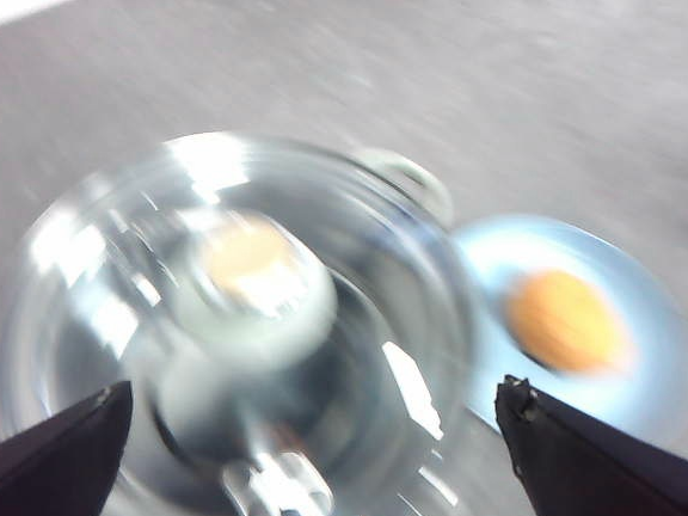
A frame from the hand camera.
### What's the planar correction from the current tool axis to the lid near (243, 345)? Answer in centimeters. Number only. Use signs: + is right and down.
-3.3, 3.9

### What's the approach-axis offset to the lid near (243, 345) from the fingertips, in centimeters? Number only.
10.4

